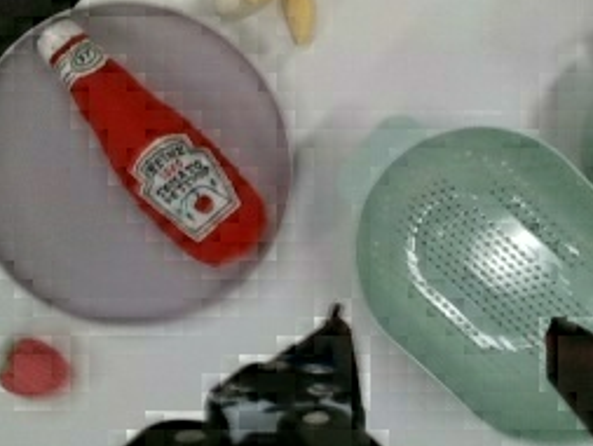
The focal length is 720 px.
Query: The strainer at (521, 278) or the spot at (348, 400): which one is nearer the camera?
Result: the spot at (348, 400)
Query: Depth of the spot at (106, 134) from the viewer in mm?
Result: about 541 millimeters
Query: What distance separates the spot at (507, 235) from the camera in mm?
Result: about 551 millimeters
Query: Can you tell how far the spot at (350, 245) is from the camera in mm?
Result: about 582 millimeters
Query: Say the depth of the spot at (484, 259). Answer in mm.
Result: about 552 millimeters
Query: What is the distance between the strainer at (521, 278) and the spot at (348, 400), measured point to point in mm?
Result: about 462 millimeters
